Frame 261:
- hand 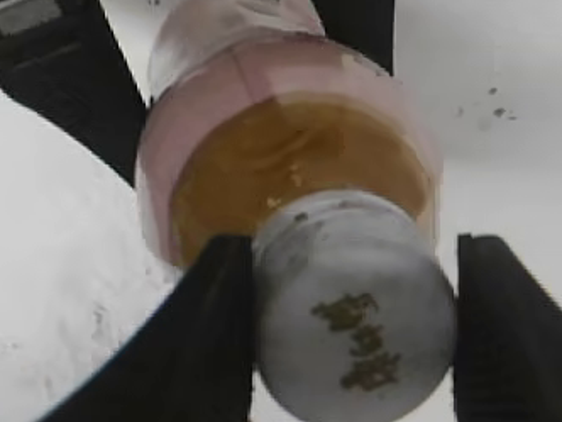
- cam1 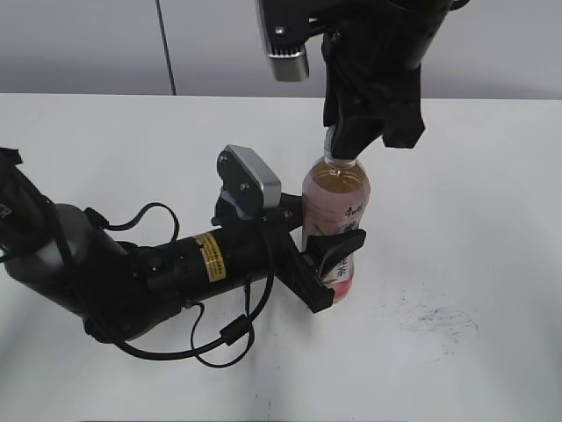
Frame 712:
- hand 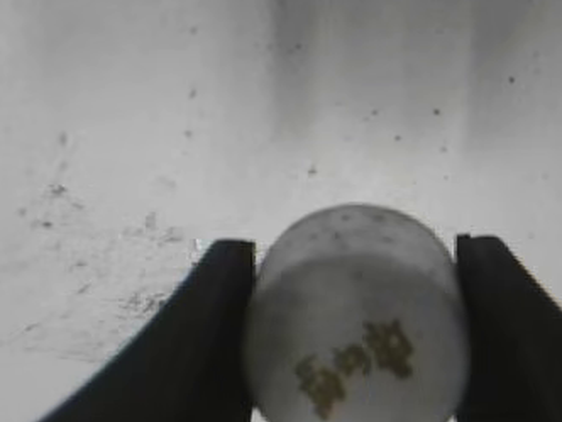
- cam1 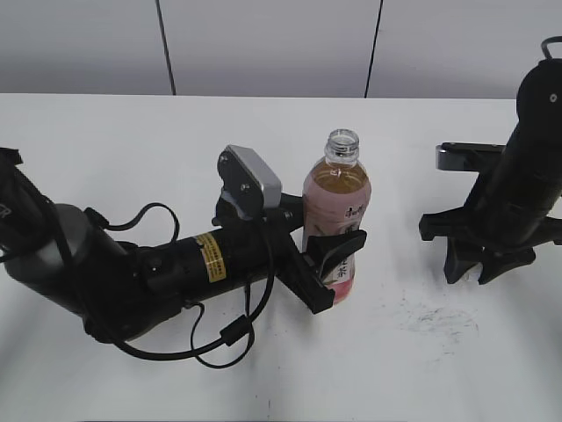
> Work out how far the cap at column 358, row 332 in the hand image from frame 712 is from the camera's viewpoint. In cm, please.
10.1
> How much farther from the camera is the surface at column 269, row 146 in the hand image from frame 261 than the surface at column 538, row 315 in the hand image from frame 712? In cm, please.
5.3
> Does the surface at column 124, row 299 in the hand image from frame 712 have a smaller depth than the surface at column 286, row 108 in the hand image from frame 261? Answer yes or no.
No
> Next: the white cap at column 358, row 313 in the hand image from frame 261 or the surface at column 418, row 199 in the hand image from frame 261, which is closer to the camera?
white cap at column 358, row 313 in the hand image from frame 261
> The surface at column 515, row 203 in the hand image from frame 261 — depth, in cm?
35.2
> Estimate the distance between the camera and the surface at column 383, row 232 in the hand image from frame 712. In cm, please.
10.3
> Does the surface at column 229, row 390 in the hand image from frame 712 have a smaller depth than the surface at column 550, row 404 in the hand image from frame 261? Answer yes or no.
No
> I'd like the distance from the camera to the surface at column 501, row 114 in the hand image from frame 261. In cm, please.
33.8
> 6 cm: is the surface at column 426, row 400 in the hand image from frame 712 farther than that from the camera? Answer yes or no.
Yes
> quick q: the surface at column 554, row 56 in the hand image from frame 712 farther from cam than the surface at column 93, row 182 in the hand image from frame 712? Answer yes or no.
No
